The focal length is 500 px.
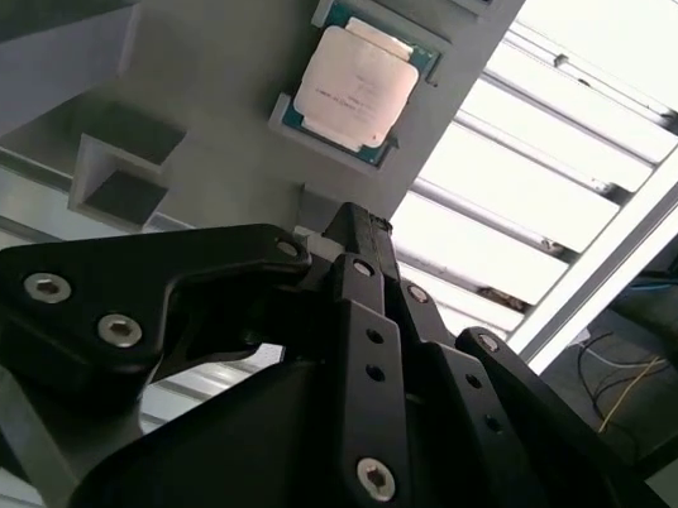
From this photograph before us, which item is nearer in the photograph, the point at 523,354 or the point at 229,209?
the point at 229,209

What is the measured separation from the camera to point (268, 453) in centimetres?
6.8

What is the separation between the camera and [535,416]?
0.10 metres

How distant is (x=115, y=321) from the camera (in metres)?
0.07

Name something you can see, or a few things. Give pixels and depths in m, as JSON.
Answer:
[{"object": "cpu", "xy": [349, 82], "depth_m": 0.208}]

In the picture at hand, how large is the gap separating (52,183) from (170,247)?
0.672ft

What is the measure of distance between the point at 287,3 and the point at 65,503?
7.82 inches

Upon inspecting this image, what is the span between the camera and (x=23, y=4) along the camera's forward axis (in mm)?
207

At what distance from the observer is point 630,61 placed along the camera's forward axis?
8.81 inches

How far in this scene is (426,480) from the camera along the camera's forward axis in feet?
0.25

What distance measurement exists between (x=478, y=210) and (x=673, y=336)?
4.547ft

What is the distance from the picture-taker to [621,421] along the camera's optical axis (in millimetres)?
1555

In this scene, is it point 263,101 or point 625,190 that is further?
point 625,190

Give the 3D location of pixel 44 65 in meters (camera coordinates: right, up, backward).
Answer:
(-0.091, 0.059, -0.151)

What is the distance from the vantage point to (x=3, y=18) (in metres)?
0.21

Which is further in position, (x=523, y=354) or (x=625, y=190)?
(x=523, y=354)

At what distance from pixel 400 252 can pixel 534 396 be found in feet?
0.57

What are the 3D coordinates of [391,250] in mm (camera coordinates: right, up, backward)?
(15, 1, -148)
